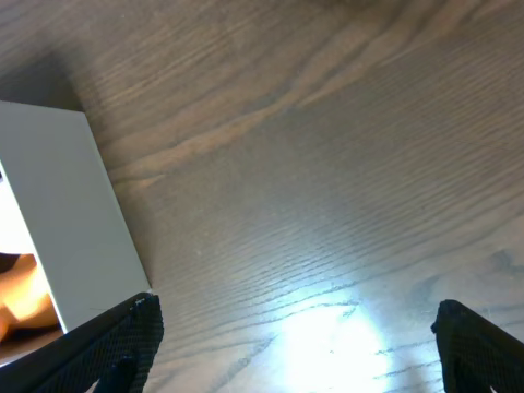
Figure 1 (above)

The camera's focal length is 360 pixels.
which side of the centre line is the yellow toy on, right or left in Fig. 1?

left

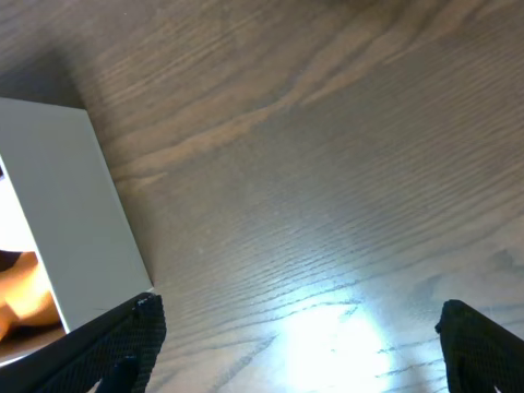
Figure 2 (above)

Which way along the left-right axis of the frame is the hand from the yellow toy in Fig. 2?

right

